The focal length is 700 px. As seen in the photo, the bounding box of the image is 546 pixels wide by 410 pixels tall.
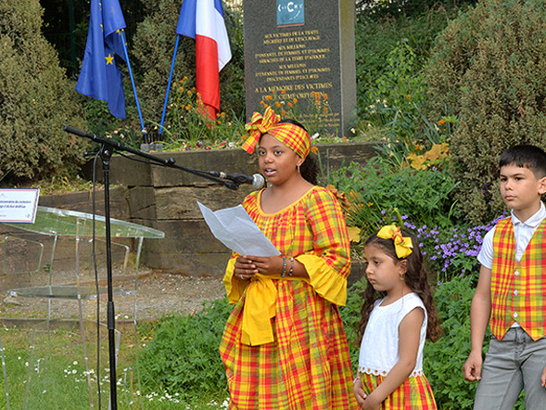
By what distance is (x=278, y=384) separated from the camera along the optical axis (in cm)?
288

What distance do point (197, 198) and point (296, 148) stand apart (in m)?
4.19

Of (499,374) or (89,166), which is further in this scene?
(89,166)

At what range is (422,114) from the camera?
612cm

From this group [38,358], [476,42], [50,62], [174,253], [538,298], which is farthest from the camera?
[50,62]

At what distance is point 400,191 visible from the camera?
17.3 ft

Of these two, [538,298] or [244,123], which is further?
[244,123]

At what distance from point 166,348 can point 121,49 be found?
5.22 meters

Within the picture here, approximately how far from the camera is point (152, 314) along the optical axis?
5.68 m

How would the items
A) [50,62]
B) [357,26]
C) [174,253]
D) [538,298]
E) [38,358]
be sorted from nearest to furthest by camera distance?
[538,298]
[38,358]
[174,253]
[50,62]
[357,26]

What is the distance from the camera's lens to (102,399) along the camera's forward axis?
10.1 ft

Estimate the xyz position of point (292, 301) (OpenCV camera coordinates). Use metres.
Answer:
(0.08, 0.40, 2.90)

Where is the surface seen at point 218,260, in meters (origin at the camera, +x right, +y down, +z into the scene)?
(-0.54, 0.55, 6.98)

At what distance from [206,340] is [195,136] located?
11.9 feet

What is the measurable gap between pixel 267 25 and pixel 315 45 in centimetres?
63

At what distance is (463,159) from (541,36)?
1004 millimetres

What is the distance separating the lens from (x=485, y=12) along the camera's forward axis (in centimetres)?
590

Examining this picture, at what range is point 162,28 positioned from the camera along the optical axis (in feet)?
28.5

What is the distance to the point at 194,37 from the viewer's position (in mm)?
8335

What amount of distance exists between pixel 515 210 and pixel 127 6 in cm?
952

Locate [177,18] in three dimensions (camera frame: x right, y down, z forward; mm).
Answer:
(-1190, -2328, 8739)

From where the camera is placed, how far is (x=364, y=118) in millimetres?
8057

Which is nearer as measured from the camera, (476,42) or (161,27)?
(476,42)
